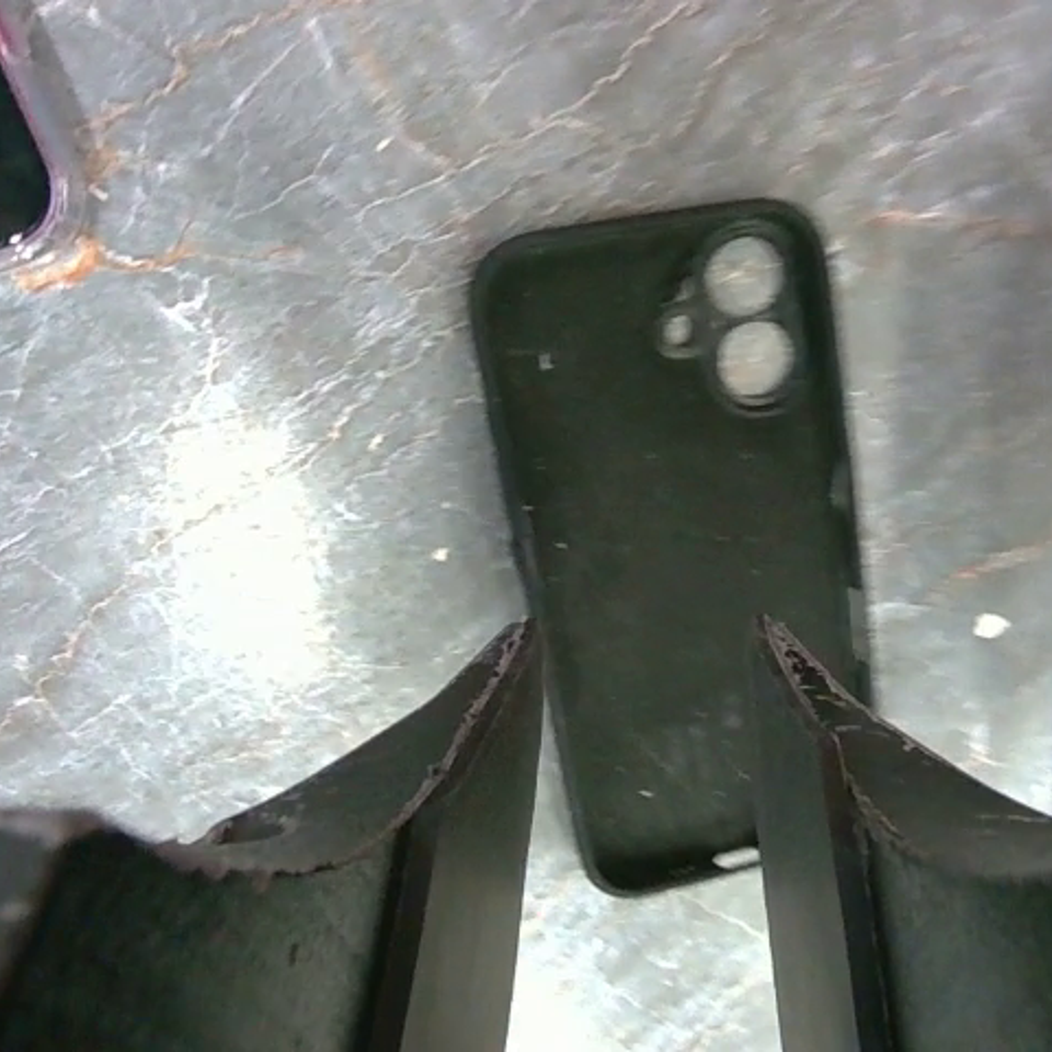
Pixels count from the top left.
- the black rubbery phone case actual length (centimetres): 15
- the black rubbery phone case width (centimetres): 8
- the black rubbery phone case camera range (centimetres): 21
